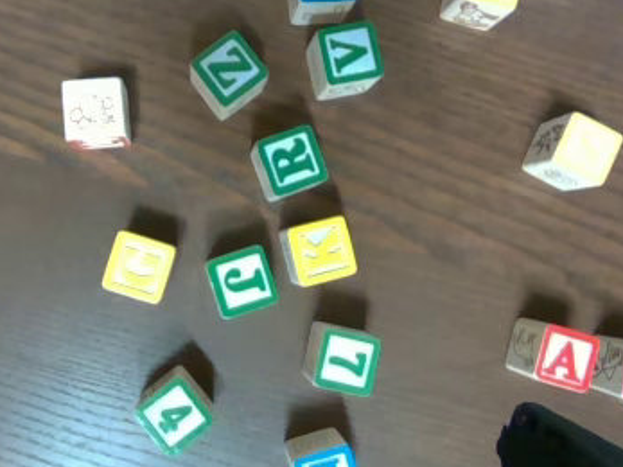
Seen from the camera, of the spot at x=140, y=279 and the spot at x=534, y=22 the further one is the spot at x=534, y=22.
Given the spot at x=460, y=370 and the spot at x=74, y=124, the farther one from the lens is the spot at x=460, y=370.
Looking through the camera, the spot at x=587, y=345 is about 12.7 inches away.
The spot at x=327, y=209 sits 13.0 inches from the camera.
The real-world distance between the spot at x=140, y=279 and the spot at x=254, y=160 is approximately 3.4 inches.
